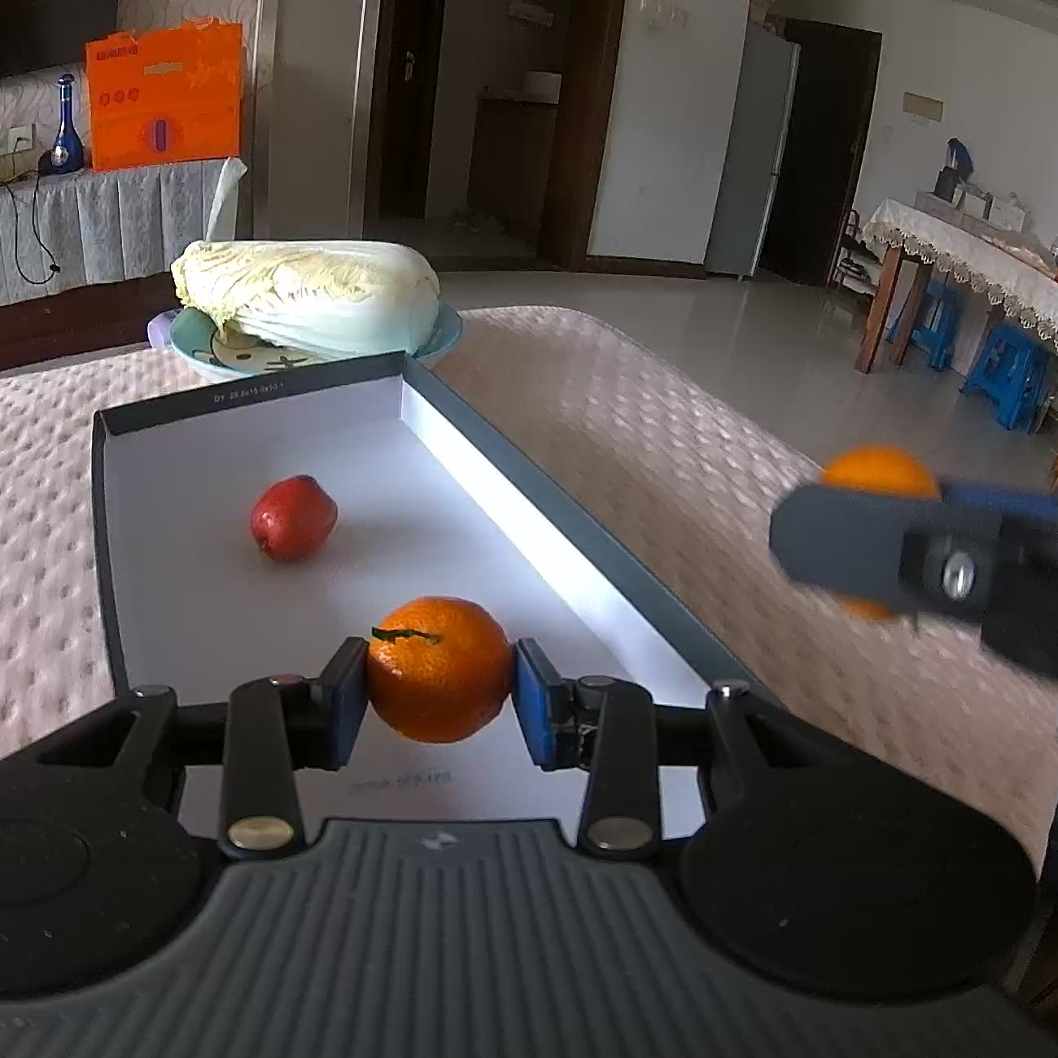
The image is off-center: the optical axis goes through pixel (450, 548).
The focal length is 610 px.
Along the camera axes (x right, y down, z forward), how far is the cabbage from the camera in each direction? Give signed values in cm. (-6.6, -13.2, 36.1)
